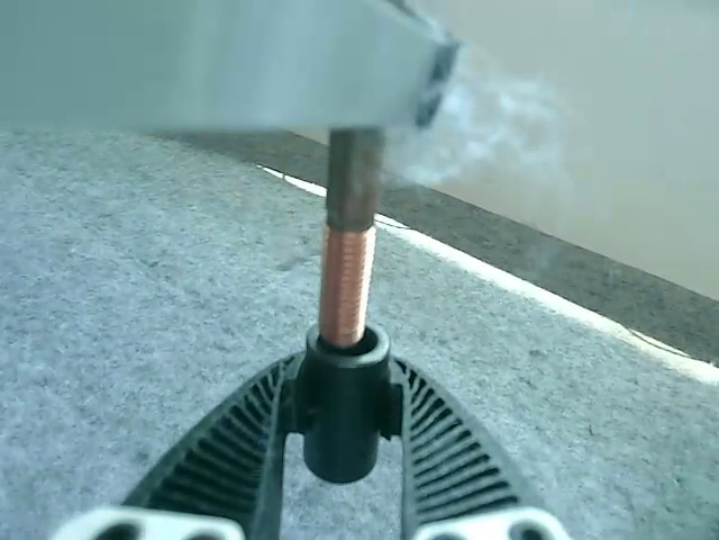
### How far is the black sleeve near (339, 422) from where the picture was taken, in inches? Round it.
4 inches

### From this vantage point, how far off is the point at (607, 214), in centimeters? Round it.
45 centimeters

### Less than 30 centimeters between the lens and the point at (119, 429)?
Yes

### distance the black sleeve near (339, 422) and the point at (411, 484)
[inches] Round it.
1 inch

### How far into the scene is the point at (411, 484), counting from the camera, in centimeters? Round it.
9 centimeters

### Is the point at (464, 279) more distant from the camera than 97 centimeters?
No

